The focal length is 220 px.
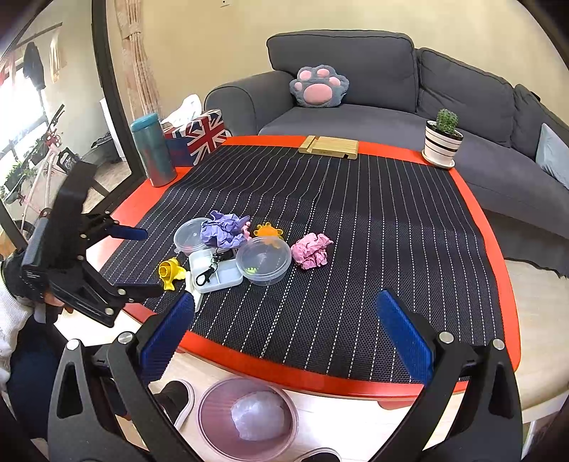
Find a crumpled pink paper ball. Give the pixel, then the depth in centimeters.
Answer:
[312,251], 22.8 centimeters

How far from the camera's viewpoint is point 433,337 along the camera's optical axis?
6.3cm

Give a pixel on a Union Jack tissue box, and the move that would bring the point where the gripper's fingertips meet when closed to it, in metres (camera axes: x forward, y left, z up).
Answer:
(199, 137), offset (0.335, 0.204, 0.259)

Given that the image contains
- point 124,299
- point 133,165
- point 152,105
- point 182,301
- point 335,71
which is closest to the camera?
point 182,301

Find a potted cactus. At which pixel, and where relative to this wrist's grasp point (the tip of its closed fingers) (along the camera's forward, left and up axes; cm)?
(443, 140), offset (21.4, -33.4, 22.5)

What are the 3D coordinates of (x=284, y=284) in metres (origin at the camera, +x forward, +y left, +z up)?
(0.234, 0.000, -0.059)

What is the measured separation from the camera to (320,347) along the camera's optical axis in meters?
0.179

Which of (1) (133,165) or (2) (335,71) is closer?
(2) (335,71)

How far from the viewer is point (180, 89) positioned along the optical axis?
3.561 feet

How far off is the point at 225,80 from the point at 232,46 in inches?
9.45

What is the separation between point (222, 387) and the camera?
0.375 metres

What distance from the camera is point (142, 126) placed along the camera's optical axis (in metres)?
0.328

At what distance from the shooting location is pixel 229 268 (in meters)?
0.236

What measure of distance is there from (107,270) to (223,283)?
22.2 centimetres

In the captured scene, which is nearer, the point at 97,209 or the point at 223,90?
the point at 223,90

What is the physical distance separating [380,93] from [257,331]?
115.6 centimetres

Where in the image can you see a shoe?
[178,398]

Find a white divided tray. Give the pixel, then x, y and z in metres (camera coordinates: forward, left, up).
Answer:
(220, 272), at (0.233, 0.071, -0.046)

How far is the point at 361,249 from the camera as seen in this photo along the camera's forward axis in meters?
0.258

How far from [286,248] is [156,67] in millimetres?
1583

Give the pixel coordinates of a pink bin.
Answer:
(248,419)

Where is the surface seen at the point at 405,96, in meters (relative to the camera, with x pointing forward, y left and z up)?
(0.843, -0.623, 0.691)

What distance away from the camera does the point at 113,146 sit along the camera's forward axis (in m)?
1.818
